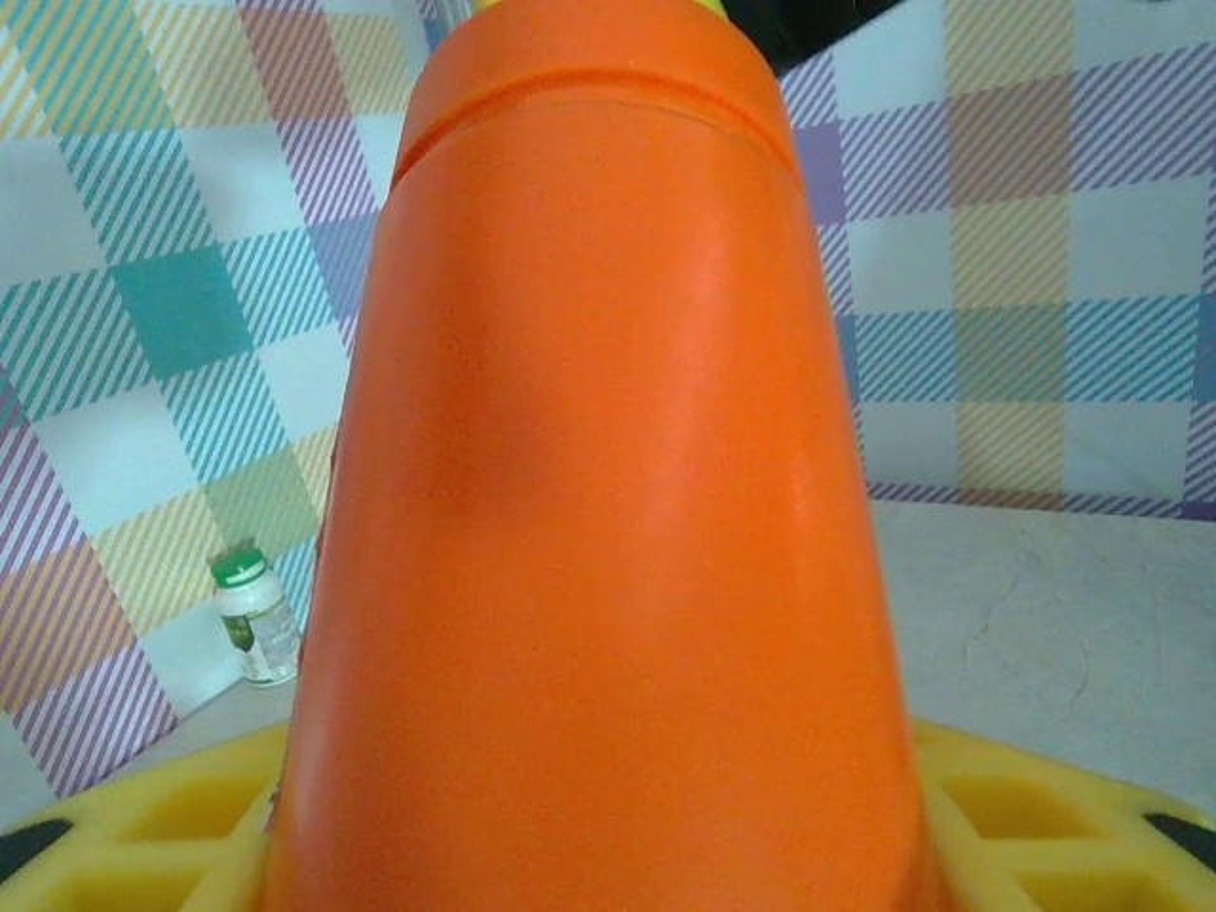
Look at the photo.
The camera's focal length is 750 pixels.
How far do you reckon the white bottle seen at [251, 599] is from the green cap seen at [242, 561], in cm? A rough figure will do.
~3 cm
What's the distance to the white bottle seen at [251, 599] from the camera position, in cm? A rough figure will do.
I'd estimate 58 cm.
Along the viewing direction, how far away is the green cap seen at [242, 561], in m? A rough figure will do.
I'd estimate 0.59 m.
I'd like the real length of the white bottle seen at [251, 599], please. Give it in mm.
Approximately 114 mm.
